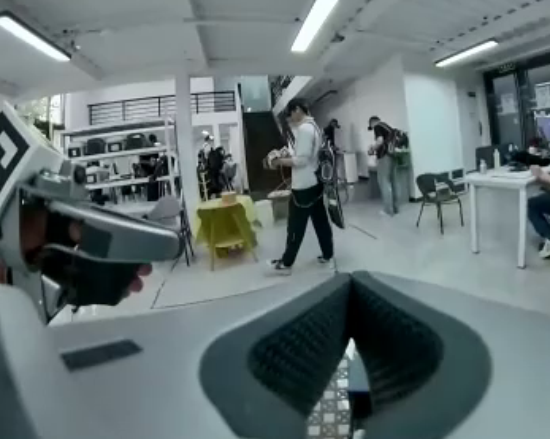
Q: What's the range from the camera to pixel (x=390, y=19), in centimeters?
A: About 220.5 cm.
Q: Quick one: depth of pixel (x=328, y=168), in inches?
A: Around 80.5 in.
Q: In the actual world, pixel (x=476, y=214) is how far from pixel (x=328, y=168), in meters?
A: My estimate is 1.457 m.
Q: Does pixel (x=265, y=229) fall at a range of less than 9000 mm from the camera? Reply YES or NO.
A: YES.
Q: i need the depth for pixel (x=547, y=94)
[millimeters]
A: Its depth is about 2116 mm.
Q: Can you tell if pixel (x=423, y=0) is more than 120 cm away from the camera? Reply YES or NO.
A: YES.
